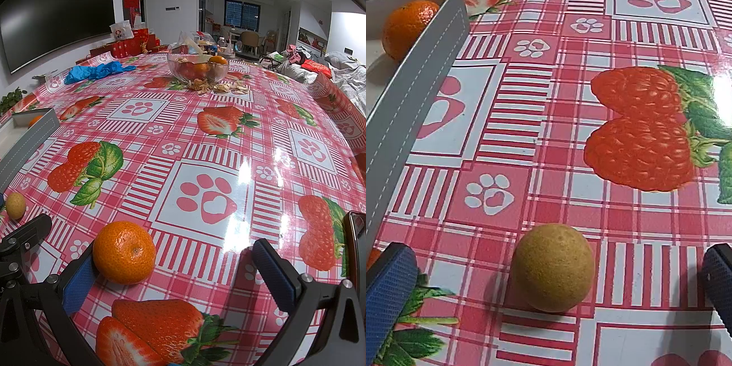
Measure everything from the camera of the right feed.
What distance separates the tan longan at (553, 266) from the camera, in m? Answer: around 0.093 m
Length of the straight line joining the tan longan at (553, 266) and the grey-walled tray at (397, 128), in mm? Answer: around 88 mm
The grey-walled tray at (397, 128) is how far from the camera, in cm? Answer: around 13.5 cm
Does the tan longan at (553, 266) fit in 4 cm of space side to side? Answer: yep
